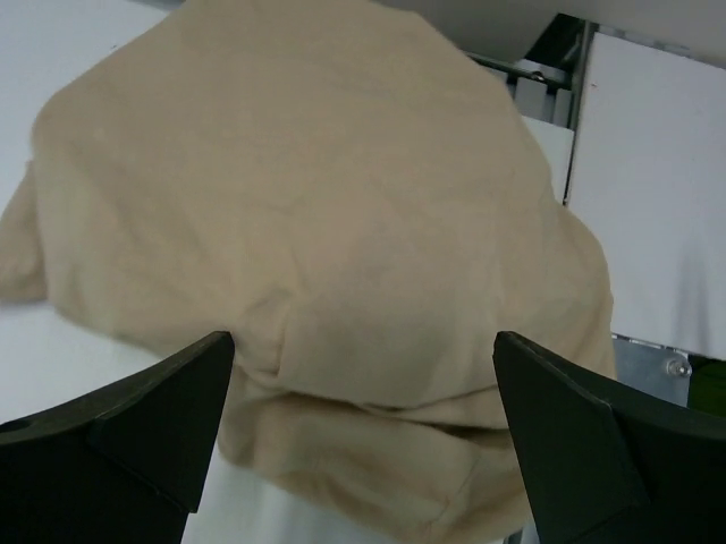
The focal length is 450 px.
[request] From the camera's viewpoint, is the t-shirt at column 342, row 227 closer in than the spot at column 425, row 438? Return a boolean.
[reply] true
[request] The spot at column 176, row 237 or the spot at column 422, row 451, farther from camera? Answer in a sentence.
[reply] The spot at column 422, row 451 sits farther back.
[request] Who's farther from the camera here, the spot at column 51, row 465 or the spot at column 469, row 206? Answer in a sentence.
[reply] The spot at column 469, row 206 is farther.
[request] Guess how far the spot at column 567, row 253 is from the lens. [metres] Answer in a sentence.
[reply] Its depth is about 0.207 m.
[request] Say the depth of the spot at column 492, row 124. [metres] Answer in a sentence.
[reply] The depth is 0.206 m.
